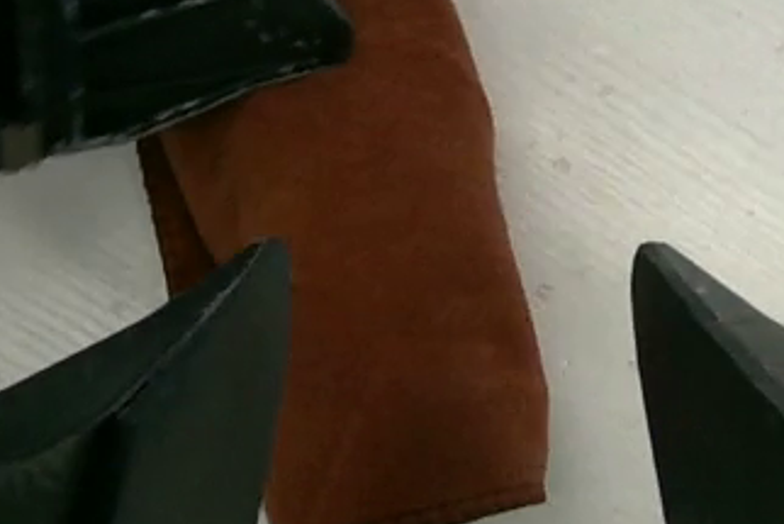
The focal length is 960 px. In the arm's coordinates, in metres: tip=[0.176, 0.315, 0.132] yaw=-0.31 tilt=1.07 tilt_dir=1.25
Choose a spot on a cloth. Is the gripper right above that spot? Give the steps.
Cloth: at (359, 162)
Spot straight below the gripper: (459, 289)
Error right in the image ≈ -0.023 m
Error up in the image ≈ 0.028 m
Image right, in the arm's axes = (cos(yaw), sin(yaw)) = (cos(-0.31), sin(-0.31)) = (0.952, -0.305)
Image up, in the arm's axes = (-sin(yaw), cos(yaw)) = (0.305, 0.952)
Move = error right × image right + error up × image up = -0.023 × (0.952, -0.305) + 0.028 × (0.305, 0.952) = (-0.013, 0.034) m
Goal = tip + move = (0.176, 0.315) + (-0.013, 0.034) = (0.163, 0.349) m
Length of the move = √((-0.013)² + 0.034²) = 0.036 m
Lined up (within 0.02 m)? 0.036 ≥ 0.02, so no
